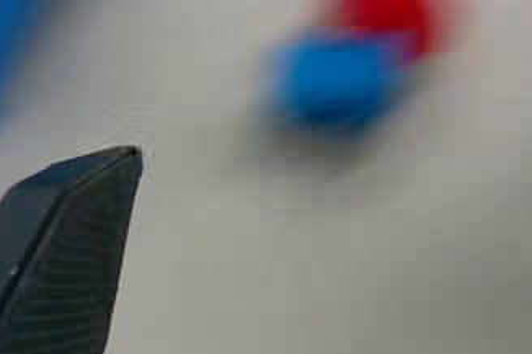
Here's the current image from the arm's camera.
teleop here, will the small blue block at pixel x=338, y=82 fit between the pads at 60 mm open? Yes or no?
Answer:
yes
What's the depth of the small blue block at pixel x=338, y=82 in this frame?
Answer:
About 188 mm from the camera.
